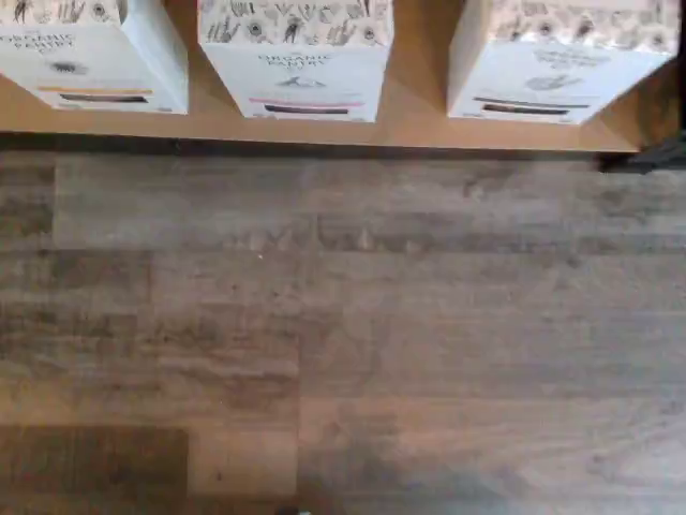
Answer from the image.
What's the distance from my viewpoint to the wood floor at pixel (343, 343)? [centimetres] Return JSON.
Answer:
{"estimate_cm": 64.5}
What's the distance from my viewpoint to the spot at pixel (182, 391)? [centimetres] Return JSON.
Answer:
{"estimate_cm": 64.2}
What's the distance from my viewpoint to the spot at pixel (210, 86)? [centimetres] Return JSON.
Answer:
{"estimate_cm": 58.4}
